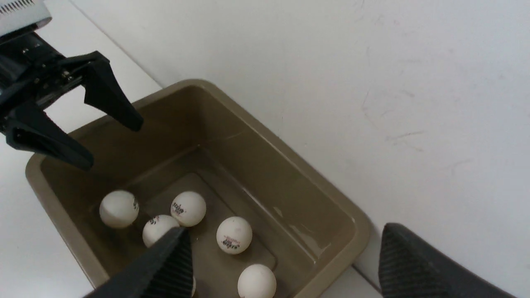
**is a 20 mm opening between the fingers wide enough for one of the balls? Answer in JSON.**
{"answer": false}

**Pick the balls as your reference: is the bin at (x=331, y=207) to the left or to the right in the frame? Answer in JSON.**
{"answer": "right"}

